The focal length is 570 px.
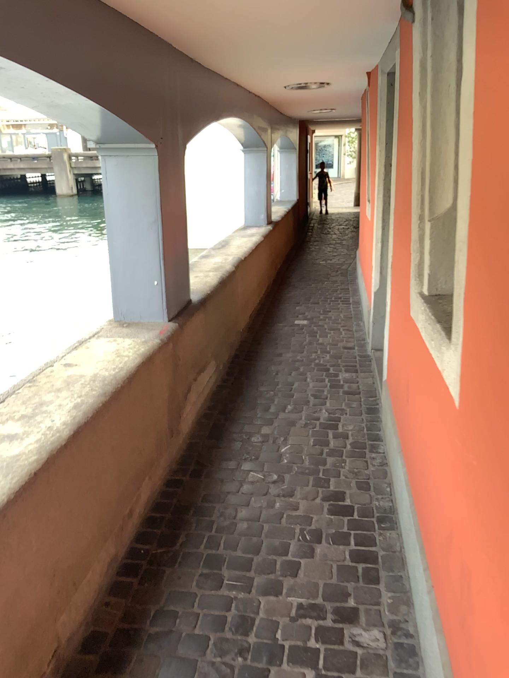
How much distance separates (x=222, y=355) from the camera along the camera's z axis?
3955 millimetres

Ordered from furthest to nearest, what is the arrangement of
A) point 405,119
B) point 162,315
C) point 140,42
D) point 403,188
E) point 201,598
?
point 162,315 > point 403,188 > point 405,119 > point 140,42 > point 201,598

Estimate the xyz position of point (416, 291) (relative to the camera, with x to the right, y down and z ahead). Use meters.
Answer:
(0.58, -0.14, 2.01)

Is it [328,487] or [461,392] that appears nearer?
[461,392]

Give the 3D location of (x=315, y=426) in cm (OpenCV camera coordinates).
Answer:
(34, 53, 313)

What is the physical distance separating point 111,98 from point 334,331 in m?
2.97

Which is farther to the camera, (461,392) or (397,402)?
(397,402)

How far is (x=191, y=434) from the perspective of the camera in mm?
3096

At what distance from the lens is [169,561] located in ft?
7.03

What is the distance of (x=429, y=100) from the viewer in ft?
6.02

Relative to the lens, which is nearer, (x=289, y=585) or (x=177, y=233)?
(x=289, y=585)

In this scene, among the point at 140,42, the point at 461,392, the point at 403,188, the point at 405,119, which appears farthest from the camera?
the point at 403,188

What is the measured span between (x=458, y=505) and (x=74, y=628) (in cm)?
131

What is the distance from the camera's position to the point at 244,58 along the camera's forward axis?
317cm

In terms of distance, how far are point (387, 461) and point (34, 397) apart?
1.61 m

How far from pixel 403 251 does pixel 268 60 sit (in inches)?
58.9

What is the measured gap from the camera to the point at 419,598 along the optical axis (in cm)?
177

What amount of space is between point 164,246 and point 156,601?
5.52 ft

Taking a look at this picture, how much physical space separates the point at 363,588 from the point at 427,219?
50.9 inches

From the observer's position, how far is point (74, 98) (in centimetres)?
190

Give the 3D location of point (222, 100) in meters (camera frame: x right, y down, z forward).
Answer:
(-0.21, -1.62, 3.96)

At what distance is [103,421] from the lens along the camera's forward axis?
6.66 feet

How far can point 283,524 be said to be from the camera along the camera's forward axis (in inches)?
91.8
